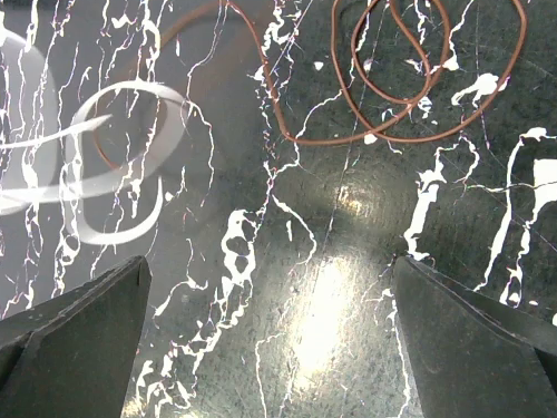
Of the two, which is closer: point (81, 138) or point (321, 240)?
point (321, 240)

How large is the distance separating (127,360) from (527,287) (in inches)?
6.29

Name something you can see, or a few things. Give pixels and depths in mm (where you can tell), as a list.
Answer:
- table (360, 295): 219 mm
- brown cable (427, 137)

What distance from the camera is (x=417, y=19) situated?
0.20 meters

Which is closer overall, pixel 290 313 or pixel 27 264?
pixel 290 313

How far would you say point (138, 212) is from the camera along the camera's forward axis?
0.30 m

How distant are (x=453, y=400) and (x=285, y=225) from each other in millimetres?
149

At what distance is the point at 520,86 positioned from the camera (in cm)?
18.4

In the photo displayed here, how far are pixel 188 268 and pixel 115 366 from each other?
159mm

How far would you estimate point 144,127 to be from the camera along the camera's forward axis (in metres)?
0.29

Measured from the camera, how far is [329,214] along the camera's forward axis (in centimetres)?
22.8

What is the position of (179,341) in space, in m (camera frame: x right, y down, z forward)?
(-0.063, 0.085, 0.279)

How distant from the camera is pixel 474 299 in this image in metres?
0.10

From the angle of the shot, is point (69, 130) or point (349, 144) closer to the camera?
point (349, 144)

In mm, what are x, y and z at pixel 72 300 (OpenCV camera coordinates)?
(-49, 22, 102)

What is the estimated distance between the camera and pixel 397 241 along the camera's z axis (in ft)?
0.69

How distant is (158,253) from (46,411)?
0.21 metres

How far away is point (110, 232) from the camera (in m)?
0.31
